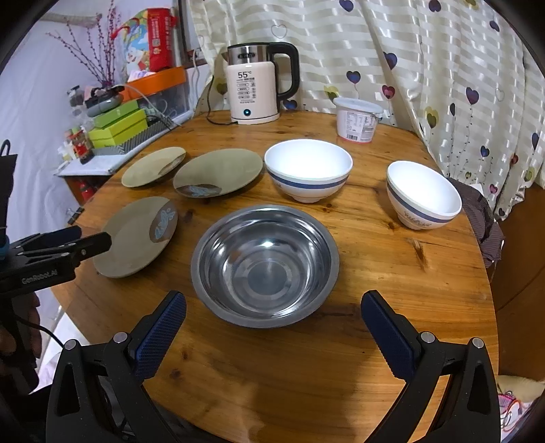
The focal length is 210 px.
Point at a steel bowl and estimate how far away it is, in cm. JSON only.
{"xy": [265, 265], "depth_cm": 21.2}
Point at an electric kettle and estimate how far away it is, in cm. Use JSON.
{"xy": [254, 90], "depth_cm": 45.5}
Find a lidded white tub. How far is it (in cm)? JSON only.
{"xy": [358, 119], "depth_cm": 37.4}
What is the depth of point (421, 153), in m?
0.405
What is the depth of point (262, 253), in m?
0.219
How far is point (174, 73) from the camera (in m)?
0.571
